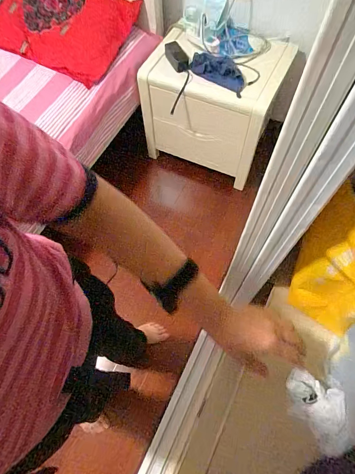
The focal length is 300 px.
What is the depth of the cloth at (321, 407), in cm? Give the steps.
Opposite edges: (294, 369), (350, 448)
Actual size: about 14.2 cm
Size in pixels = sqrt((350 - 294)^2 + (448 - 369)^2) = 97 px
Distance = focal length * actual size / size in pixels = 300 * 14.2 / 97 = 43.9 cm
